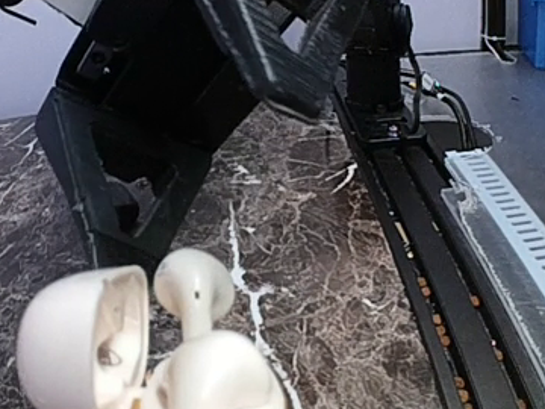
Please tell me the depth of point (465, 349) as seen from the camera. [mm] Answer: roughly 284 millimeters
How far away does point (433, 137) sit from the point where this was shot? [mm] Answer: roughly 521 millimeters
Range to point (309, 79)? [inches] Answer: roughly 4.1 inches
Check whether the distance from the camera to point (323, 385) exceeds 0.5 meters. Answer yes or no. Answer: no
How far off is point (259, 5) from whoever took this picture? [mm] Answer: roughly 105 millimeters
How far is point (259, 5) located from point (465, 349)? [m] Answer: roughly 0.247 meters
